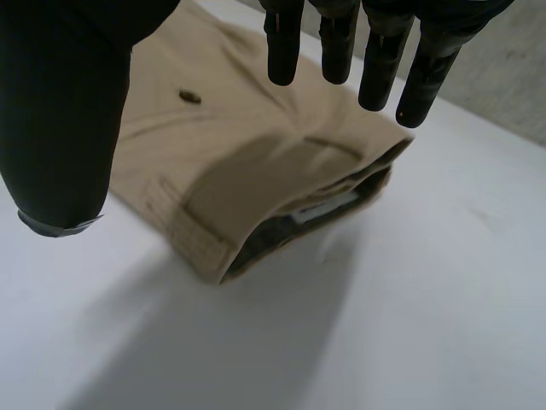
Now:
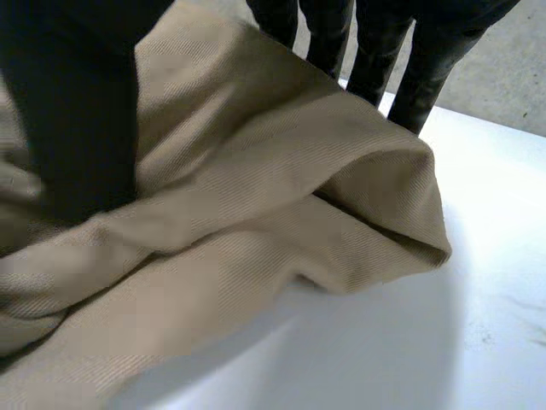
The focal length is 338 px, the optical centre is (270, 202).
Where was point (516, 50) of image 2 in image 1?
[470, 54]
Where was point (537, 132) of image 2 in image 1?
[473, 111]
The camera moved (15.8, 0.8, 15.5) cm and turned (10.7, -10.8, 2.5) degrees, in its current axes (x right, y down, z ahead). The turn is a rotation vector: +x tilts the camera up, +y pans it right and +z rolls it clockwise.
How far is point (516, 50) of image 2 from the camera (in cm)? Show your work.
Match in image 1: (470, 54)
Lens distortion: small
Without the rotation = (470, 54) rotated by (-10.7, 10.8, -2.5) degrees = (543, 99)
Shift in y = 99 - 50 = 49 px
Pixels from centre = 99 - 202 = -103 px
Depth = (focal length * move down - pixels from centre * move ahead) / shift = (338 * 0.8 - (-103) * 15.5) / 49 = (270.4 - (-1596.5)) / 49 = 1866.9 / 49 = 38.1 cm
